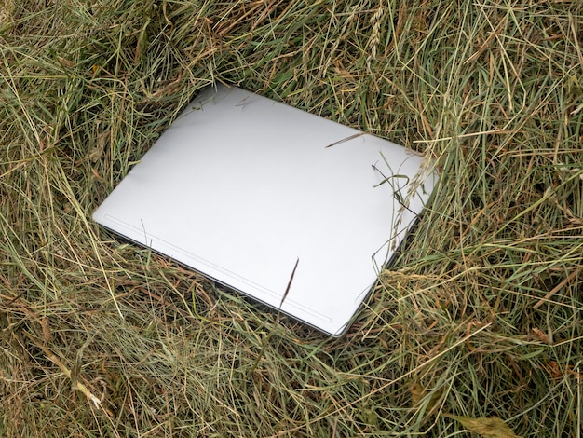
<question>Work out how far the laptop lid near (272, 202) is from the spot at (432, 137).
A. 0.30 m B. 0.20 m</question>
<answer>B</answer>
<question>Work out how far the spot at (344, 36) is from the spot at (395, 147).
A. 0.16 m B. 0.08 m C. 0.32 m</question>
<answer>A</answer>
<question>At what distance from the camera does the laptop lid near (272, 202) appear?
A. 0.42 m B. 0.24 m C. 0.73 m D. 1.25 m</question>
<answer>D</answer>
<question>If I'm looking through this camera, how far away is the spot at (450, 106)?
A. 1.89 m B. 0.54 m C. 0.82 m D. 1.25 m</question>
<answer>D</answer>
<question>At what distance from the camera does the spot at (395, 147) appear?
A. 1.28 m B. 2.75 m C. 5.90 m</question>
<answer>A</answer>
